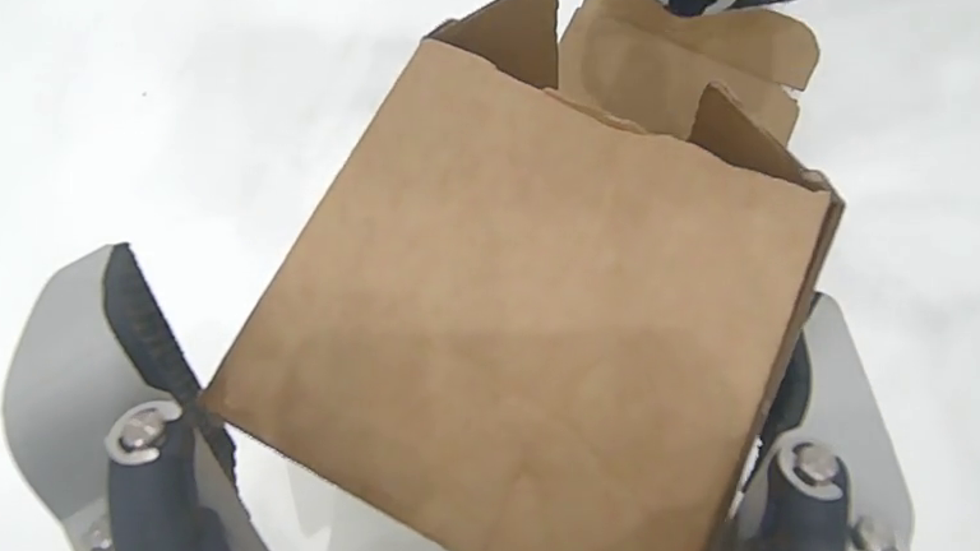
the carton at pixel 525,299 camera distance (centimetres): 9.6
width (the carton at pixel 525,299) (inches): 3.2
